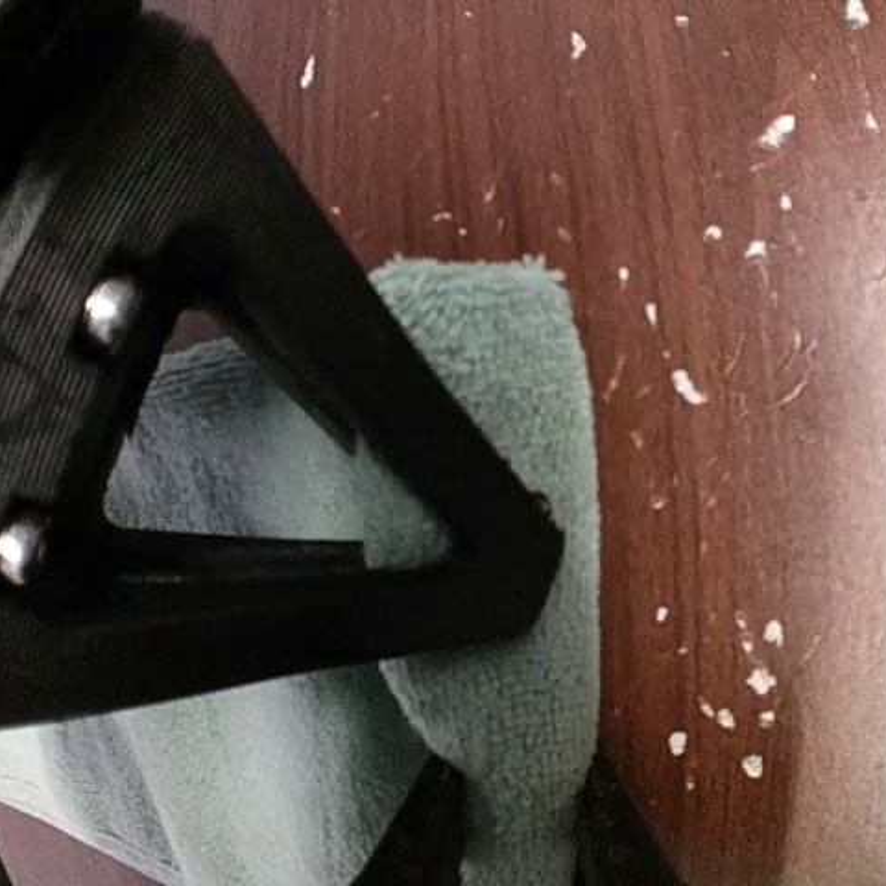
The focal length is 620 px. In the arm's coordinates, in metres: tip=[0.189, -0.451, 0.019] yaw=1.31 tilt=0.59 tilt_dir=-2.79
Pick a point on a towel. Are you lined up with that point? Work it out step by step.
Towel: pixel (272, 783)
Spot straight below the gripper: (519, 783)
Offset right in the picture ~ -0.053 m
Offset up in the picture ~ -0.012 m
Picture right, in the arm's axes = (cos(yaw), sin(yaw)) = (cos(1.31), sin(1.31)) = (0.258, 0.966)
Picture up, in the arm's axes = (-sin(yaw), cos(yaw)) = (-0.966, 0.258)
Move = offset right * picture right + offset up * picture up = -0.053 * (0.258, 0.966) + (-0.012) * (-0.966, 0.258) = (-0.002, -0.054) m
New position = tip + move = (0.189, -0.451) + (-0.002, -0.054) = (0.187, -0.505) m
Distance to move = sqrt((-0.002)**2 + (-0.054)**2) = 0.054 m
Lined up (within 0.02 m)? 0.054 >= 0.02, so no
